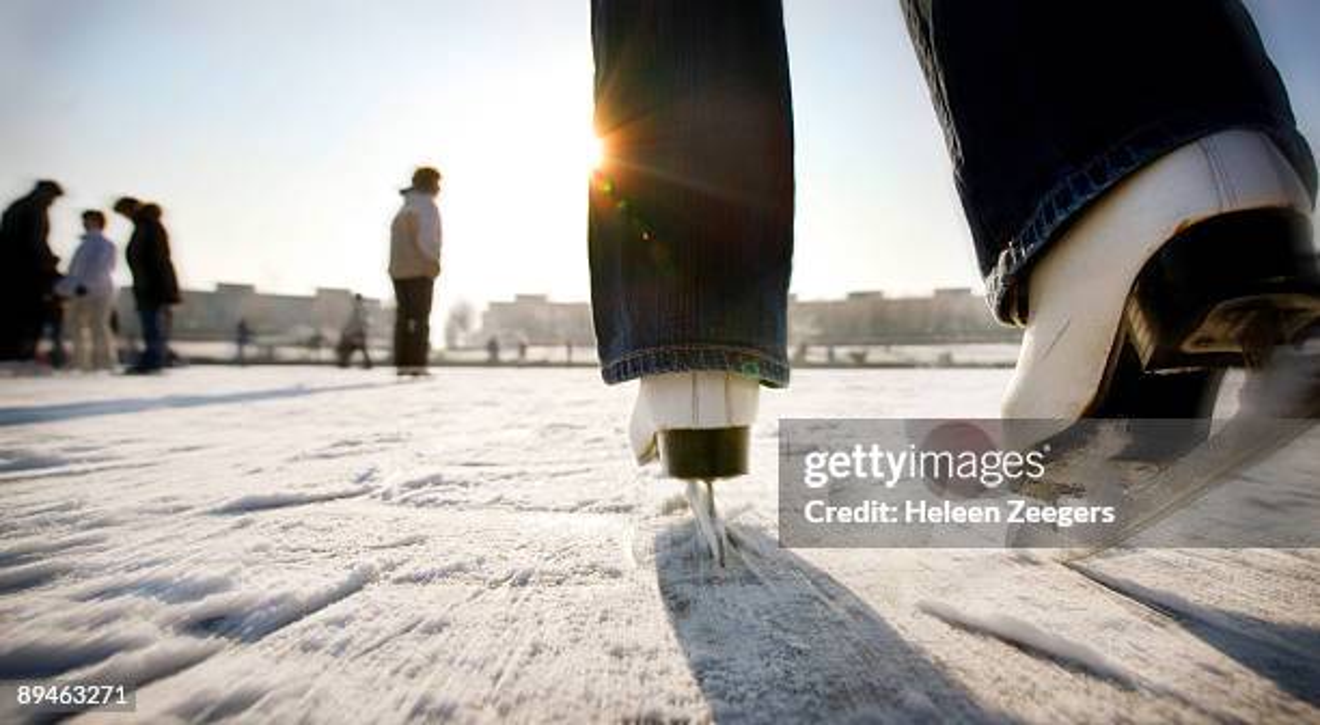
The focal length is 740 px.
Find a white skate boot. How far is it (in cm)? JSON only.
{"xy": [1167, 288], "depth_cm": 40.2}
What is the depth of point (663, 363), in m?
0.527
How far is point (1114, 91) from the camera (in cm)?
43.4
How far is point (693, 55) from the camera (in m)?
0.548
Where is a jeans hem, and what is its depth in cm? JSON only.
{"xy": [1098, 184], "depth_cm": 43.3}
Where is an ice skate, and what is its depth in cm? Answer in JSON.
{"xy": [697, 436], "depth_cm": 52.0}
